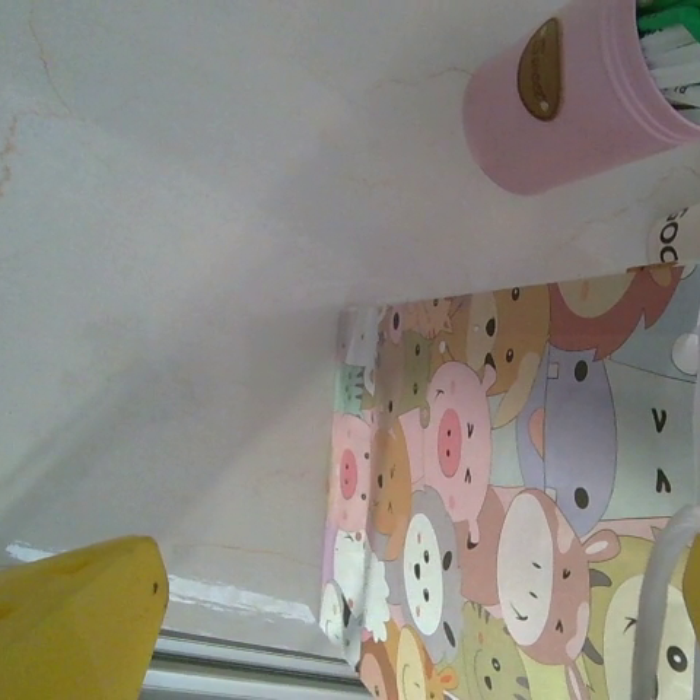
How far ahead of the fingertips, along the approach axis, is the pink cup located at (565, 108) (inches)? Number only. 11.3
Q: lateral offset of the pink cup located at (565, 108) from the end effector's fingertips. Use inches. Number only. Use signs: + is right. 3.3
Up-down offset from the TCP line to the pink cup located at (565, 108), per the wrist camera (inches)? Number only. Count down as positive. -2.1
